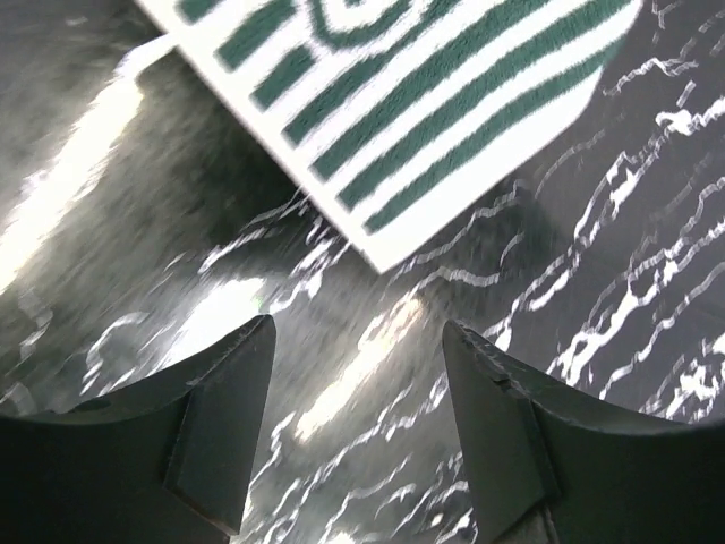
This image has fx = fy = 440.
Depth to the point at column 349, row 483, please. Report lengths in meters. Looks like 0.237 m.
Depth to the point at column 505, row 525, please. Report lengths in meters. Looks like 0.088 m.
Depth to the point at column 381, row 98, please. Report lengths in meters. Looks like 0.163 m.
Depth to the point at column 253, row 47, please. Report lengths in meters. Looks like 0.145 m.
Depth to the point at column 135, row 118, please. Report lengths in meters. Looks like 0.146 m.
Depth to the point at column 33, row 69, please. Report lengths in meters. Looks like 0.134 m.
